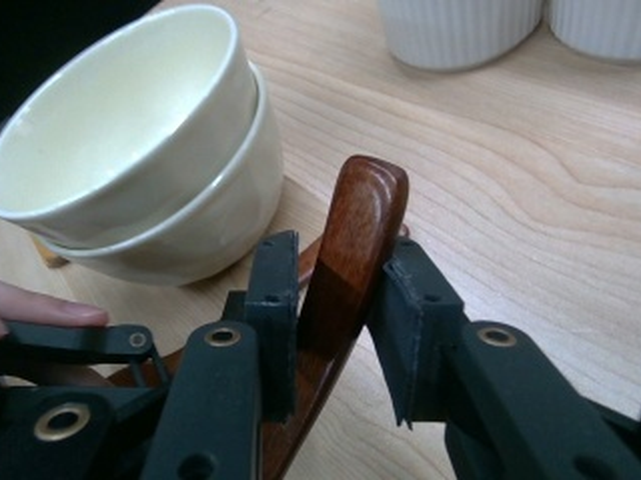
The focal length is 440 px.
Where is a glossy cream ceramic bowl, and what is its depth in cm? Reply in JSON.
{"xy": [119, 139], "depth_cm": 22.6}
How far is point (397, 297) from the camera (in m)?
0.08
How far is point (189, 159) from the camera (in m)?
0.14
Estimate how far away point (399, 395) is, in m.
0.08
